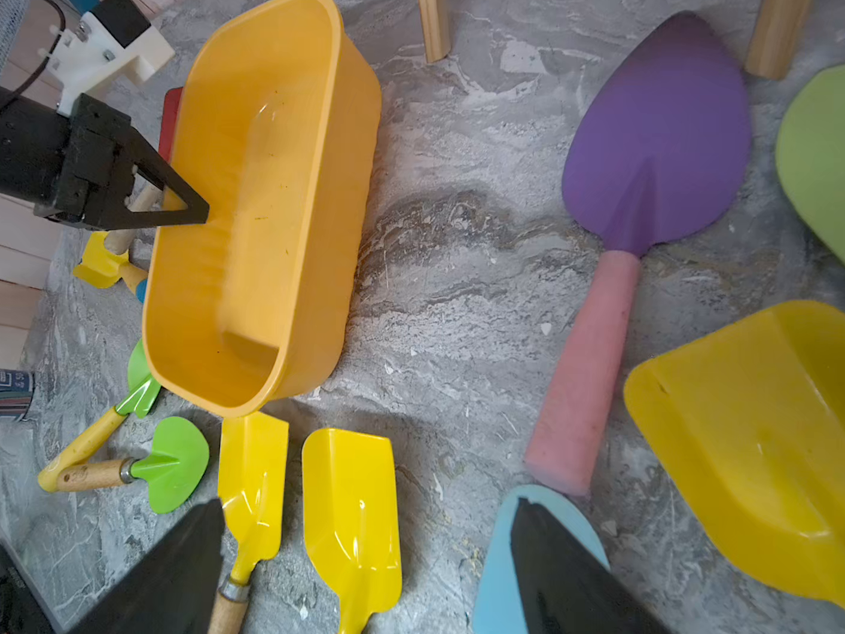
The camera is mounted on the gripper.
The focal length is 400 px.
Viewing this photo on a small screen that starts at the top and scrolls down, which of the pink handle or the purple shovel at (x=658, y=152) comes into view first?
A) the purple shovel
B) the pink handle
A
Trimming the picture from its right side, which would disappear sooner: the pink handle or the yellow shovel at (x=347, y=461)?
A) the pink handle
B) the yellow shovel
A
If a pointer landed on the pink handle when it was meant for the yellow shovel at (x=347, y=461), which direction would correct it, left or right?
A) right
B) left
B
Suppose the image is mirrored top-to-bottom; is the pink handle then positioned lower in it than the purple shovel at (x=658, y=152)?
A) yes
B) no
B
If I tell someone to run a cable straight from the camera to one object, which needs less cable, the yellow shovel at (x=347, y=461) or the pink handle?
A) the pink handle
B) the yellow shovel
A
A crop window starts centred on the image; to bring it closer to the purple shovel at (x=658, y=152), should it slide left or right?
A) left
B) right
B
